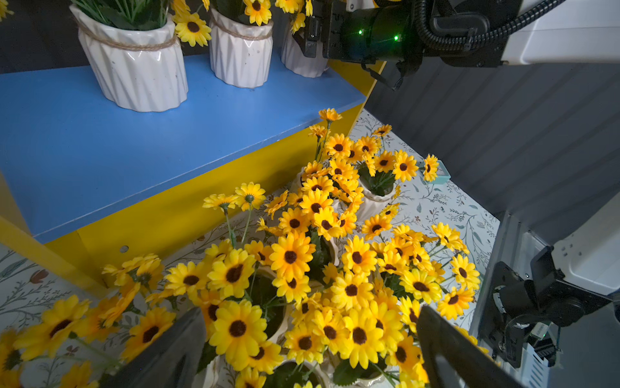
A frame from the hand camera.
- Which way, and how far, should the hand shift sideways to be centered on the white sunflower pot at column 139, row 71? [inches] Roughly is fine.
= 7 to the left
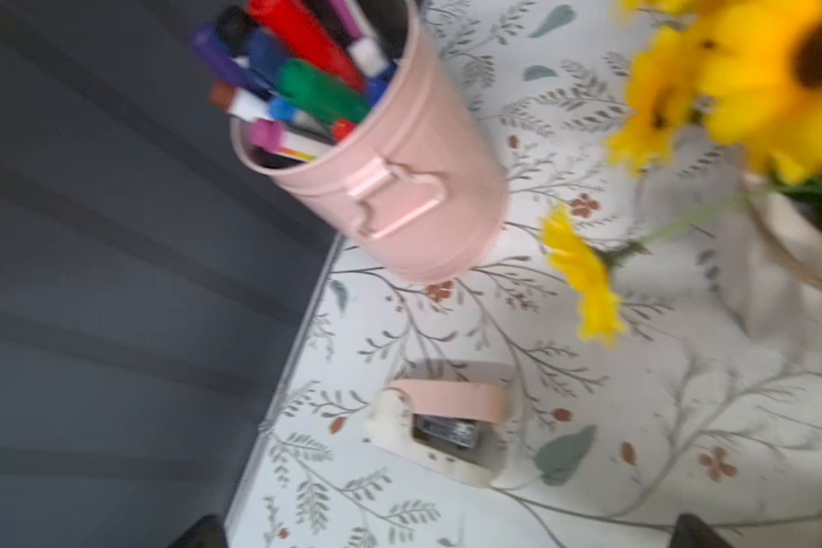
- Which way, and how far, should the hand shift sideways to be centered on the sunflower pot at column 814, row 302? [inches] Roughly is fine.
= 4 to the right
